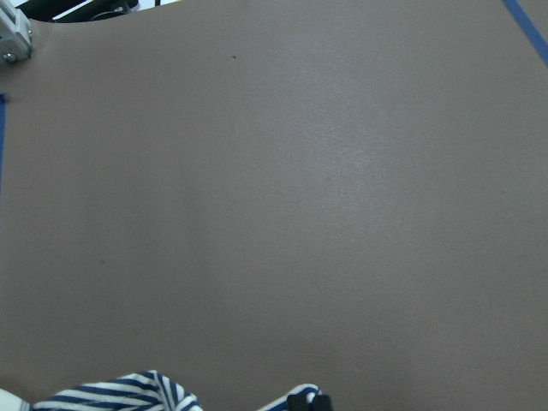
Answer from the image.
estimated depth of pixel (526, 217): 9.3 inches.
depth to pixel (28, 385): 8.7 inches.
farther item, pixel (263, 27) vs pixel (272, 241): Pixel (263, 27).
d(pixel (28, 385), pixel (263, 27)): 11.5 inches.
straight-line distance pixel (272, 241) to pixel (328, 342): 2.6 inches.
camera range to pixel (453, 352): 8.3 inches.
